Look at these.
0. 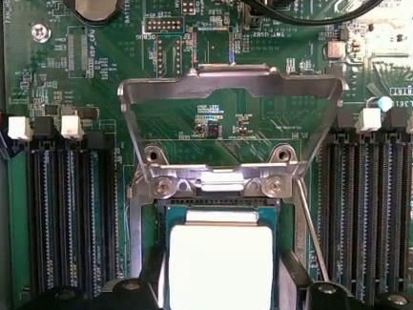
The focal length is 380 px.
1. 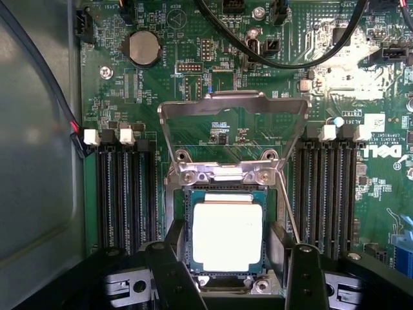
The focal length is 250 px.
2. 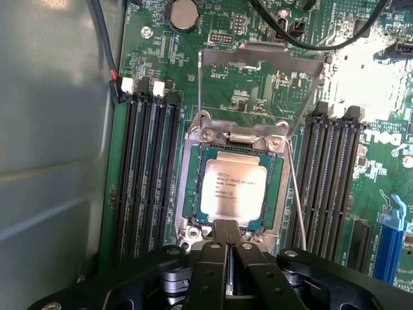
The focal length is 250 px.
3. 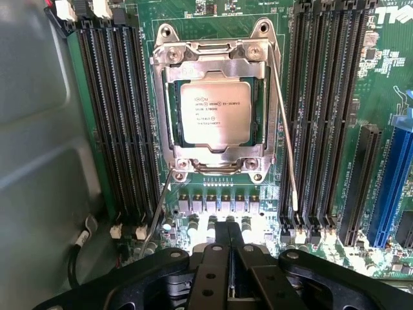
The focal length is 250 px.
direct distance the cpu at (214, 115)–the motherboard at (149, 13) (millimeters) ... 70
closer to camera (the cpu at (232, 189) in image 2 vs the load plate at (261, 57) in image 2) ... load plate
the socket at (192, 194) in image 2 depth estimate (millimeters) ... 185
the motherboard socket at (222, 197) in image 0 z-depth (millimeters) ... 160
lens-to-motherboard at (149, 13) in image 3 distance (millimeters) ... 146
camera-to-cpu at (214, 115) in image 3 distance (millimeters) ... 159
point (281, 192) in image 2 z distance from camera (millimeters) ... 182
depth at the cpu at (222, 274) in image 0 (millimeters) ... 150
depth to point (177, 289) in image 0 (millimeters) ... 151
